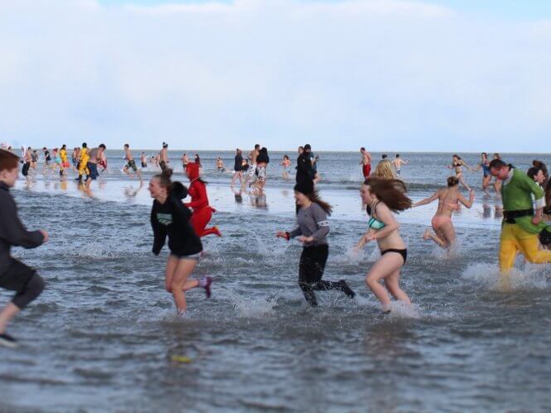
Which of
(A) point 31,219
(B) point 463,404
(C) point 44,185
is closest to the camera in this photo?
(B) point 463,404

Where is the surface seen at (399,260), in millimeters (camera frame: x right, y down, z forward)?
(1234, 541, 8603)

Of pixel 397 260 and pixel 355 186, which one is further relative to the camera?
pixel 355 186

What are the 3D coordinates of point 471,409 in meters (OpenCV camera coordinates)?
(1.30, 1.35, 5.72)

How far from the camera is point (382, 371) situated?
6.76 meters

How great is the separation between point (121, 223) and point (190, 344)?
1230 cm

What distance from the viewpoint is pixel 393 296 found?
9.38m

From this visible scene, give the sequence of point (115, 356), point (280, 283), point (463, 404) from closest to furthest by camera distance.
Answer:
point (463, 404), point (115, 356), point (280, 283)

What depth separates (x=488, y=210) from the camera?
23.6 meters

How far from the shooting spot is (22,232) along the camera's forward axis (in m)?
6.49

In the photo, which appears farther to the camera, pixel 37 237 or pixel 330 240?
pixel 330 240

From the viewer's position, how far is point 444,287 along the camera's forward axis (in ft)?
36.4

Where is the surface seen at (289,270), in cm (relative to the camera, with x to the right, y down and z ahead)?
(21, 94, 1267)

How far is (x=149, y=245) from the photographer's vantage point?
1574 cm

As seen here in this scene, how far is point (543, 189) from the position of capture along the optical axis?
1226cm

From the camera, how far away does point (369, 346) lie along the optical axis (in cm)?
764

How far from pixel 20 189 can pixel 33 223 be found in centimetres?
1590

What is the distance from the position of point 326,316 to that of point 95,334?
2407 mm

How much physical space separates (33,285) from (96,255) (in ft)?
24.3

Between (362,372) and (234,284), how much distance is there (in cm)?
481

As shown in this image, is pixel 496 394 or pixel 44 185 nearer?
pixel 496 394

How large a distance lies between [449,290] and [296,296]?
1.98 m

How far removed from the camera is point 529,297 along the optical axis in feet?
33.2
